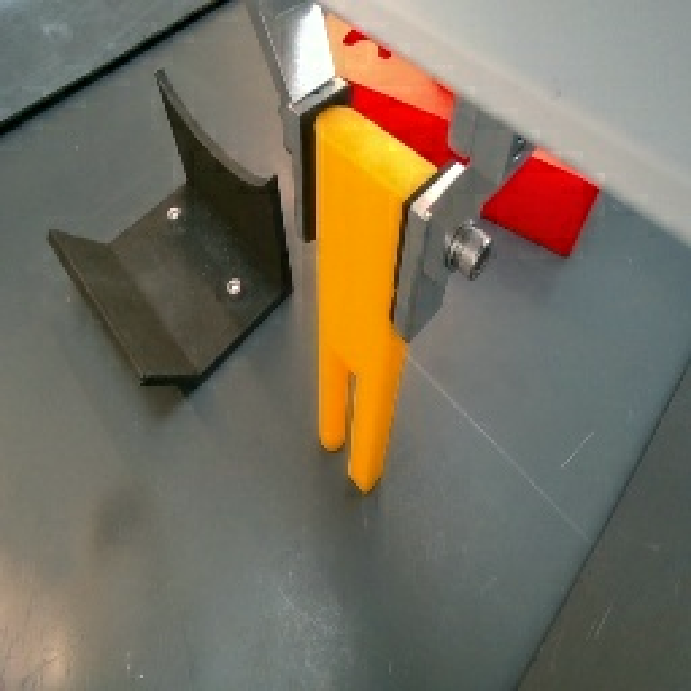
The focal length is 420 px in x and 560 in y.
farther of the peg seen at (360,325) and pixel (614,468)	pixel (614,468)
farther of pixel (33,489) and pixel (524,298)	pixel (524,298)
farther of the fixture seen at (176,249) and pixel (238,444)	the fixture seen at (176,249)
pixel (419,627) camera distance	8.0 in
the peg seen at (360,325) → pixel (524,298) length	6.9 in
Distance (pixel (614,468), the fixture seen at (176,249))	11.7 in
measured depth of pixel (449,565)	8.5 in
distance from pixel (33,489) to pixel (128,641)	3.6 in
